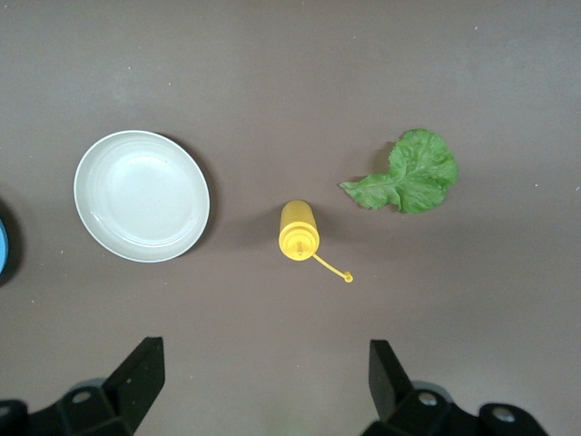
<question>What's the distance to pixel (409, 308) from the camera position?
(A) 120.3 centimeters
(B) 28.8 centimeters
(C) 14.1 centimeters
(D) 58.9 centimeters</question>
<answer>D</answer>
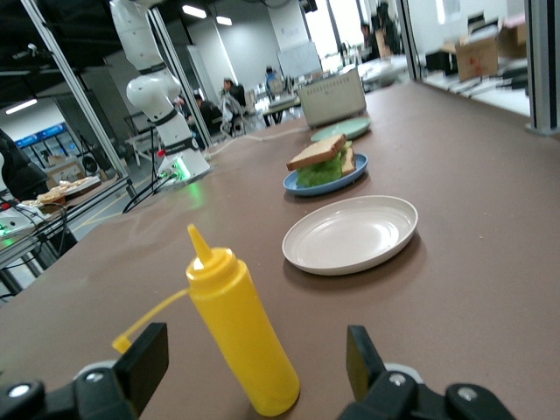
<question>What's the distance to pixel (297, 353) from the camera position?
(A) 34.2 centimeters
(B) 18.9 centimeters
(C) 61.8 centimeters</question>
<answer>A</answer>
